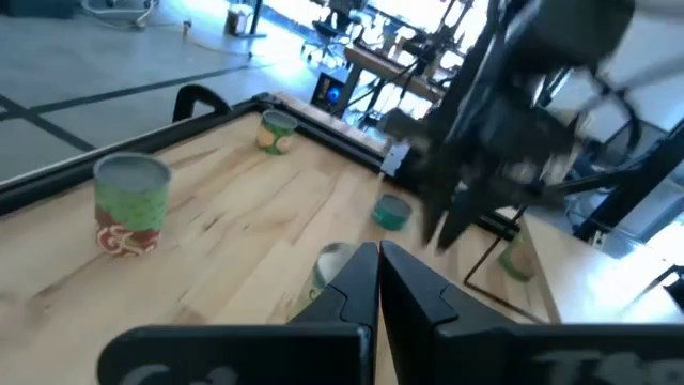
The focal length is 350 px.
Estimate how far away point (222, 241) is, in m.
0.420
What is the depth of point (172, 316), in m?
0.322
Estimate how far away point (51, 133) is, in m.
1.764
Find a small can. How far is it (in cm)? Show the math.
Position in the image: (131, 175)
Edges: (131, 153), (131, 256)
Size in the image = 256 − 153 = 103 px
Physical size ≈ 10.5 cm
Distance from the camera = focal length × physical size / size in the image = 350 × 10.5 / 103 = 35.7 cm
